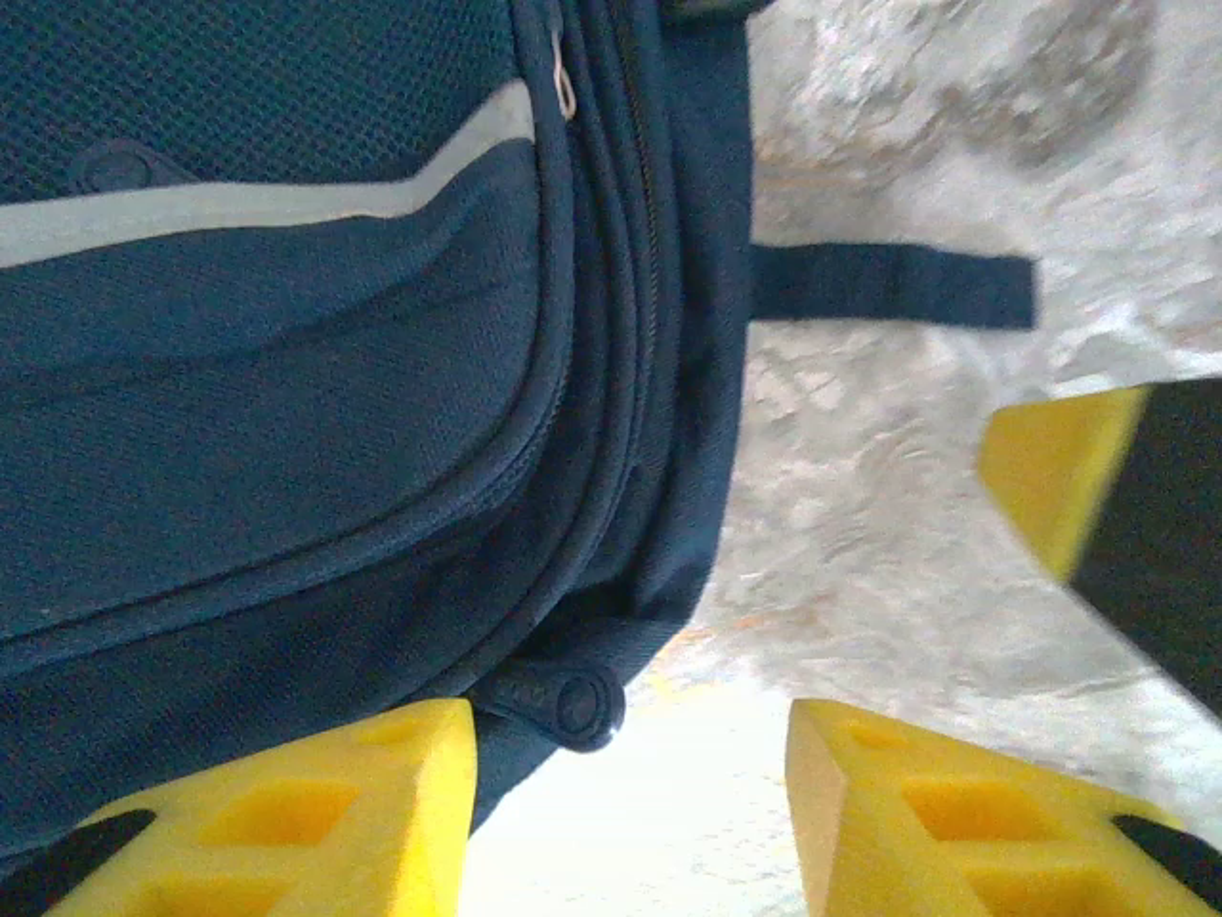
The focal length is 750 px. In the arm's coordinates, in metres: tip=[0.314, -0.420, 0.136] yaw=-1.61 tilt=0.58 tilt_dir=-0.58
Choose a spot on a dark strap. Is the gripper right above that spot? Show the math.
Dark strap: at (808, 281)
Going straight down, the gripper lands at: (579, 690)
Error right in the image: about 0.094 m
Error up in the image: about 0.095 m
Image right, in the arm's axes = (cos(yaw), sin(yaw)) = (cos(-1.61), sin(-1.61)) = (-0.039, -0.999)
Image up, in the arm's axes = (-sin(yaw), cos(yaw)) = (0.999, -0.039)
Move = error right * image right + error up * image up = 0.094 * (-0.039, -0.999) + 0.095 * (0.999, -0.039) = (0.091, -0.098) m
Goal = tip + move = (0.314, -0.420) + (0.091, -0.098) = (0.405, -0.518) m
Distance to move = sqrt(0.091^2 + (-0.098)^2) = 0.134 m
Lined up (within 0.02 m)? 0.134 >= 0.02, so no
